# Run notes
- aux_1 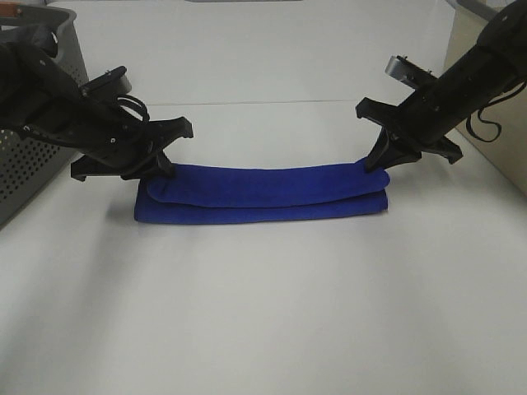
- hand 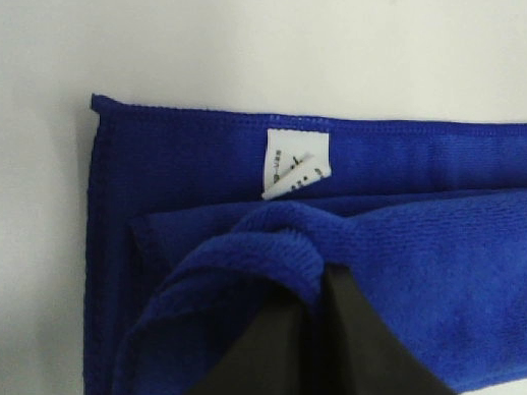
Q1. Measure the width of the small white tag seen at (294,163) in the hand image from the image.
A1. 2.5 centimetres

